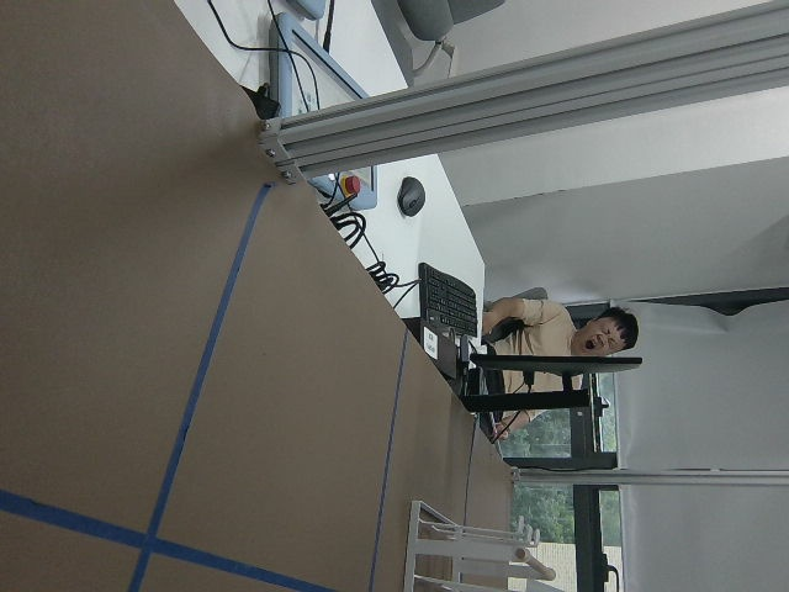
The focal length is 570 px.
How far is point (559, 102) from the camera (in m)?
0.487
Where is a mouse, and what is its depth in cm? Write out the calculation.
Location: (412, 191)
Opposite edges: (411, 178), (411, 216)
Size in the image = 216 − 178 = 38 px
Real size ≈ 8.5 cm
Depth = focal length × real size ÷ size in the image = 570 × 8.5 ÷ 38 = 127.5 cm
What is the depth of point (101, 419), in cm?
38.3
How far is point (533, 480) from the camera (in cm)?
146.5
